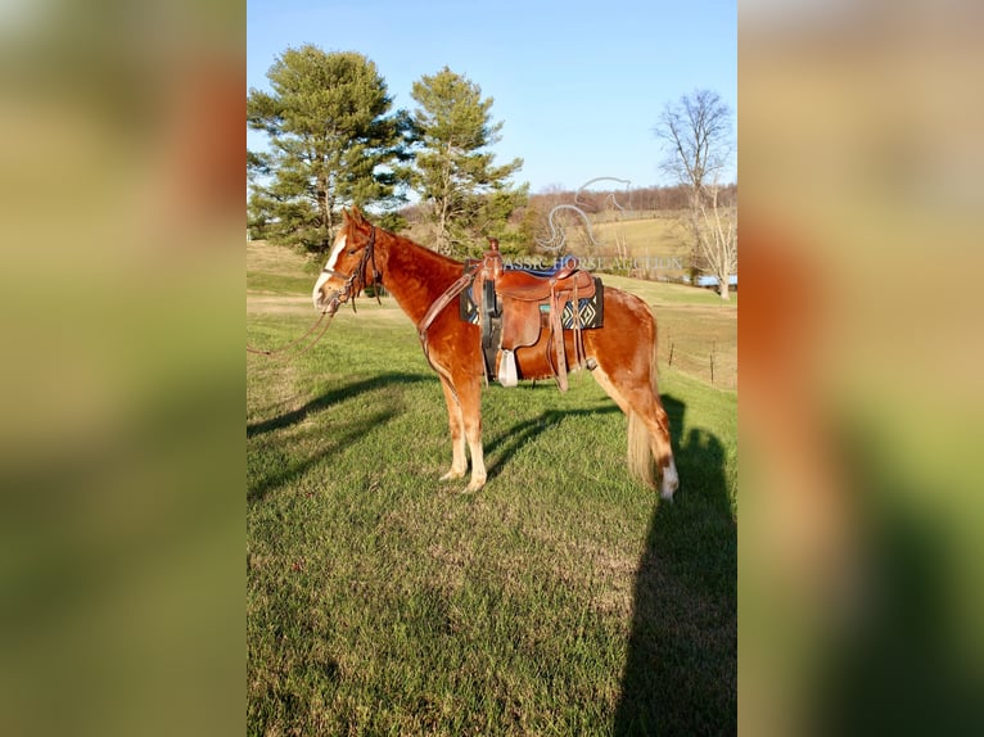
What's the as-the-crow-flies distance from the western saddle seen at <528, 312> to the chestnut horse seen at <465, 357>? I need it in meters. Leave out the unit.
0.53
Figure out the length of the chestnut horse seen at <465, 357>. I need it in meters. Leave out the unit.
2.54
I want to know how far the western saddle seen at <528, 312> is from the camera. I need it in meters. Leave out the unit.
4.58
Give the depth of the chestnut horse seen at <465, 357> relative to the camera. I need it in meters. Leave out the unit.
4.74
